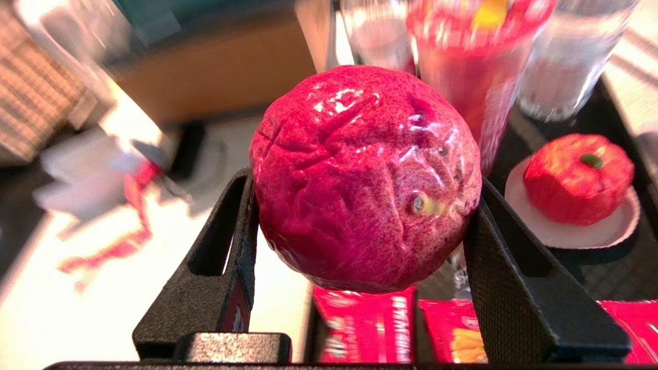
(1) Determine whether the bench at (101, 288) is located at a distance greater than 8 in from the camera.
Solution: Yes.
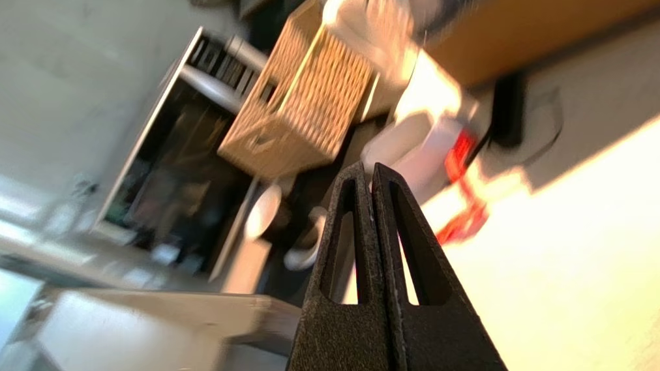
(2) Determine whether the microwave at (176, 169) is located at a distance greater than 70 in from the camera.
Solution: No.
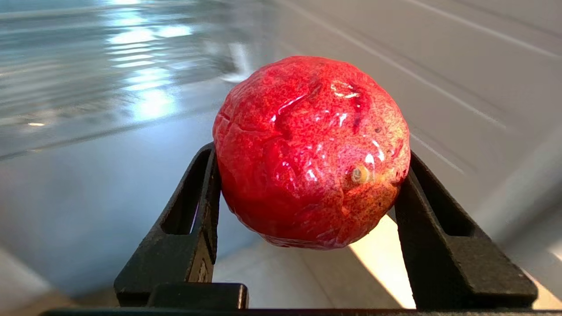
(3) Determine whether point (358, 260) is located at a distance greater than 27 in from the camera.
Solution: Yes.
